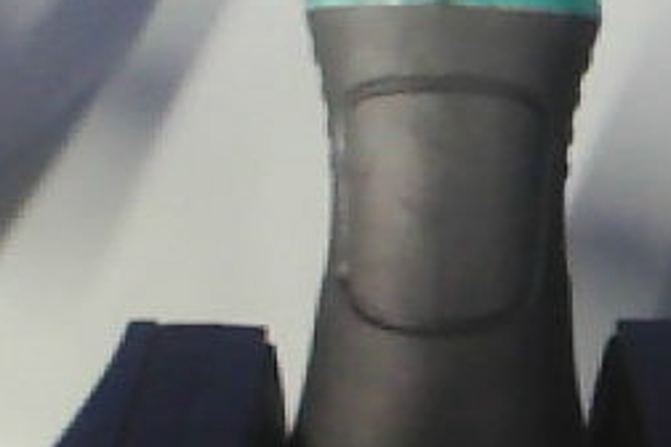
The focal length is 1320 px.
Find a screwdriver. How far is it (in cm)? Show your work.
Pixel: (435, 443)
Endpoints: (328, 107), (570, 119)
Size in the image = sqrt((570 - 328)**2 + (119 - 107)**2) = 242 px
True size ~ 1.8 cm
Depth = focal length * true size / size in the image = 1320 * 1.8 / 242 = 9.8 cm
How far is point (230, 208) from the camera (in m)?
0.216
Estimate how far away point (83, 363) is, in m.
0.218
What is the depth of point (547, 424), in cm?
9.7
